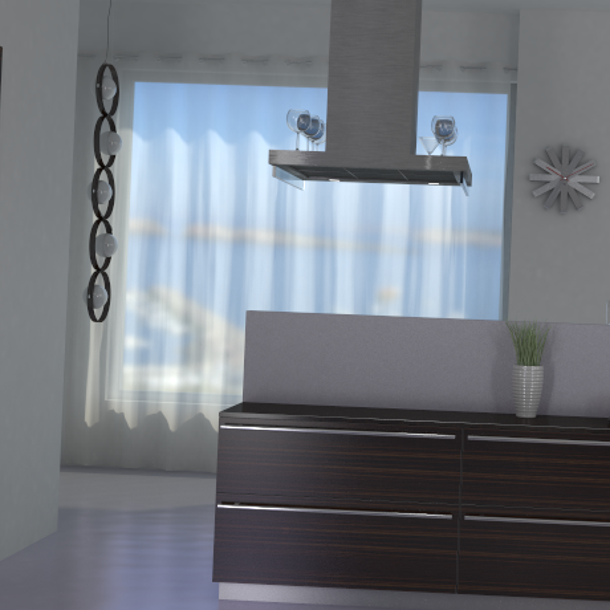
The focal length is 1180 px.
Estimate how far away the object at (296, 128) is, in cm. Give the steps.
Edge pixels: (298, 109), (296, 150)
Real span ≈ 21.1 cm
Span in the image = √((298 − 296)² + (150 − 109)²) = 41 px
Distance = focal length × real span / span in the image = 1180 × 21.1 / 41 = 607.3 cm
